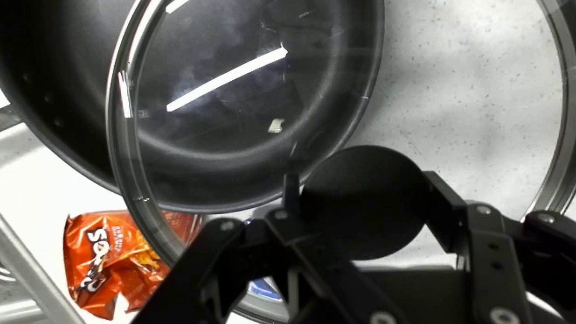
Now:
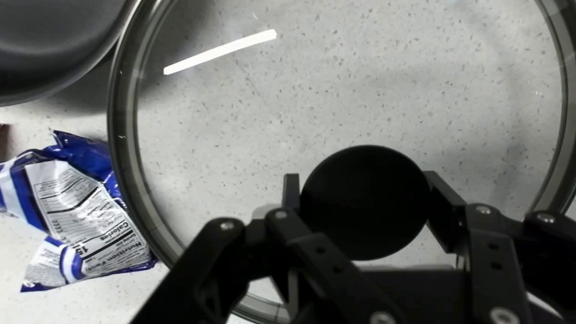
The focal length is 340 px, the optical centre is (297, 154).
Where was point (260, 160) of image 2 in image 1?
hidden
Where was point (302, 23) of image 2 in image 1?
[458, 93]
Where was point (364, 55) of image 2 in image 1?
[512, 109]
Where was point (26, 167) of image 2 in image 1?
hidden
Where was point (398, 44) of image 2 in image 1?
[542, 96]
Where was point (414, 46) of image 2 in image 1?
[557, 95]
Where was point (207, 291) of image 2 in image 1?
on the gripper
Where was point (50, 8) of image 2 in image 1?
[247, 117]
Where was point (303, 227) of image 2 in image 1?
on the gripper
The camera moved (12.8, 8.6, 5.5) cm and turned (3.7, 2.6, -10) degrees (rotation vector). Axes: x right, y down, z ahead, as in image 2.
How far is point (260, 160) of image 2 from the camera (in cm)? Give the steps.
In image 1: hidden, so can't triangulate
Estimated depth ≈ 28.8 cm
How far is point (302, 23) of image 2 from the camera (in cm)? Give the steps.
In image 1: (458, 93)
Lens distortion: small
Without the rotation = (458, 93) rotated by (-3.7, -2.6, 10) degrees = (445, 143)
Disparity in x = 445 − 302 = 143 px
Pixels from centre = 445 − 297 = 148 px
Depth = (focal length × move right − pixels from centre × move ahead) ÷ disparity = (340 × 12.8 − 148 × 5.5) ÷ 143 = (4352 − 814) ÷ 143 = 3538 ÷ 143 = 24.7 cm
